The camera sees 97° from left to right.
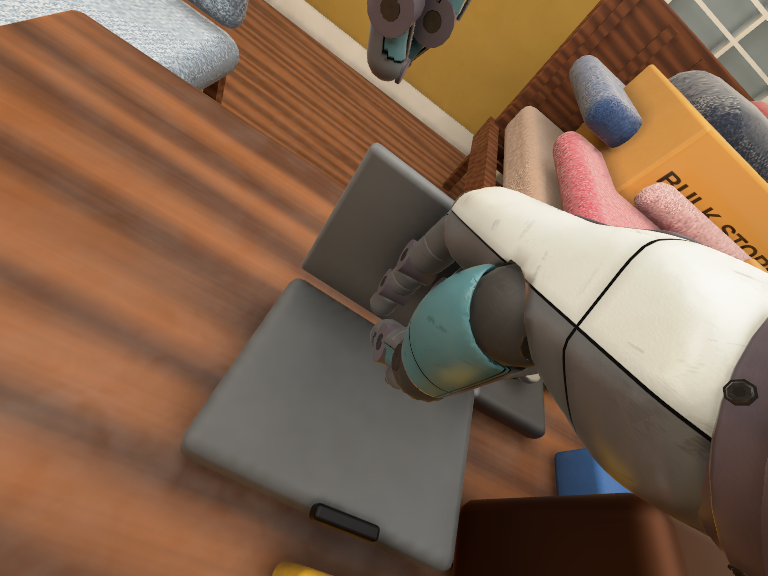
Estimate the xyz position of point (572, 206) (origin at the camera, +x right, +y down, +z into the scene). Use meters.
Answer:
(0.498, -0.215, 0.898)

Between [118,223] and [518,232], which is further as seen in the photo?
[118,223]

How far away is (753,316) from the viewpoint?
5.7 centimetres

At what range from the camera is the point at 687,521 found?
6.4 centimetres

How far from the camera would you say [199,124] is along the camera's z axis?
1.298 ft

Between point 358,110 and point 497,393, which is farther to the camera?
point 358,110

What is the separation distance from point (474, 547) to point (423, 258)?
0.250 m

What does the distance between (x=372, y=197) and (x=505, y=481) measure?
0.341m

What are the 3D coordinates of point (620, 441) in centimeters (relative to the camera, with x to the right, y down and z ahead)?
(4.5, 2.9, 6.5)

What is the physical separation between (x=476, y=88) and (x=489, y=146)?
836 millimetres

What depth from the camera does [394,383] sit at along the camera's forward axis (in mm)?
208

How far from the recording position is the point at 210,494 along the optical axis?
0.237 meters

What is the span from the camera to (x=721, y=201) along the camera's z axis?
0.959 meters

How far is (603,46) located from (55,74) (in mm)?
1876

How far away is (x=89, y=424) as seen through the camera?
0.224m

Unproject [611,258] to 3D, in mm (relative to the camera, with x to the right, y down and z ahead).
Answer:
(50, -6, 74)

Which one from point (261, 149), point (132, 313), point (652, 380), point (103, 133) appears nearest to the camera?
point (652, 380)

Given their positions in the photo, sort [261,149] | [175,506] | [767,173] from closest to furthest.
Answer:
1. [175,506]
2. [261,149]
3. [767,173]

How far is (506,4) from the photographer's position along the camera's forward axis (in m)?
1.836

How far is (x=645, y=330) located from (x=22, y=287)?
0.352 m

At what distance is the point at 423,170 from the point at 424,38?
2002mm

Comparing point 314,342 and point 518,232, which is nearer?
point 518,232

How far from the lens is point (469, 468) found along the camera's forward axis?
0.354 meters
